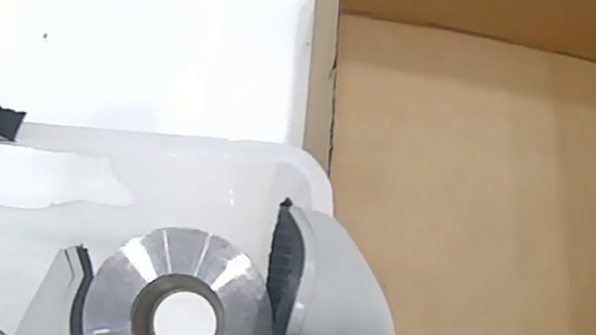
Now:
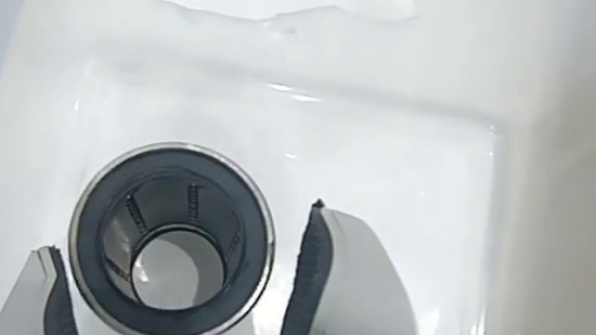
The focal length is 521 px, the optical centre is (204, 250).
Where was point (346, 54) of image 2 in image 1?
[111, 223]
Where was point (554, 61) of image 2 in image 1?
[246, 219]
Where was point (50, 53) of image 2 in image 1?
out of view
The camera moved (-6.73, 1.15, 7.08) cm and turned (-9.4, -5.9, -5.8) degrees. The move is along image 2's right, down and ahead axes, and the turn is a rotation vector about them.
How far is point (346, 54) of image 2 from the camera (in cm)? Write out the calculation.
In image 1: (111, 223)
Lens distortion: small
Without the rotation = (111, 223) rotated by (9.4, 5.9, 5.8) degrees = (172, 130)
Disparity in x = 172 - 346 = -174 px
Pixels from centre = 172 - 204 = -32 px
Depth = (focal length * move right - pixels from centre * move ahead) / disparity = (521 * (-6.73) - (-32) * 7.08) / (-174) = (-3506.33 - (-226.56)) / (-174) = -3279.77 / (-174) = 18.8 cm
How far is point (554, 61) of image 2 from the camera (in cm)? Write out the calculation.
In image 1: (246, 219)
Lens distortion: too large to triangulate
Estimated depth: about 16.4 cm
